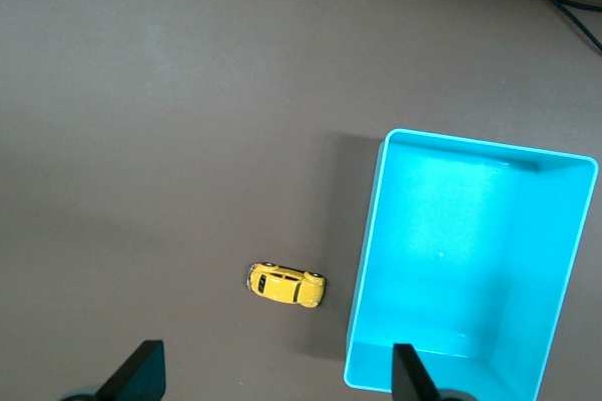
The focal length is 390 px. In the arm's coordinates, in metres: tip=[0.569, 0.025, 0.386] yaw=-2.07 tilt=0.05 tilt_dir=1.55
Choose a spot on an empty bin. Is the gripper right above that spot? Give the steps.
Empty bin: pixel (457, 259)
Going straight down, the gripper lands at: (308, 214)
Offset right in the image ≈ 0.211 m
Offset up in the image ≈ -0.067 m
Image right, in the arm's axes = (cos(yaw), sin(yaw)) = (cos(-2.07), sin(-2.07)) = (-0.479, -0.878)
Image up, in the arm's axes = (-sin(yaw), cos(yaw)) = (0.878, -0.479)
Move = offset right × image right + offset up × image up = 0.211 × (-0.479, -0.878) + (-0.067) × (0.878, -0.479) = (-0.160, -0.153) m
Goal = tip + move = (0.569, 0.025) + (-0.160, -0.153) = (0.409, -0.128) m
Length of the move = √((-0.160)² + (-0.153)²) = 0.221 m
Lined up (within 0.02 m)? 0.221 ≥ 0.02, so no
